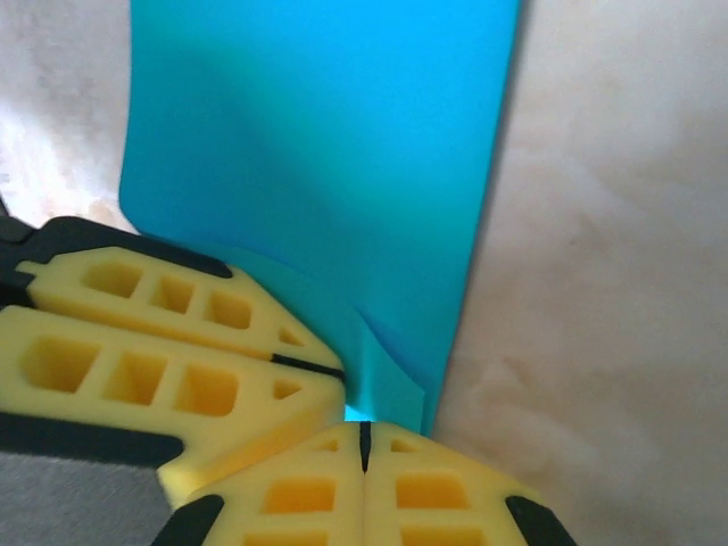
viewer distance to the point at 501,156:
0.065 m
the point at 263,334 camera distance:
0.093 m
the point at 413,146 camera depth:
0.073 m
viewer distance to the point at 311,307:
0.101 m
sensor-to-point at 238,185 distance:
0.104 m
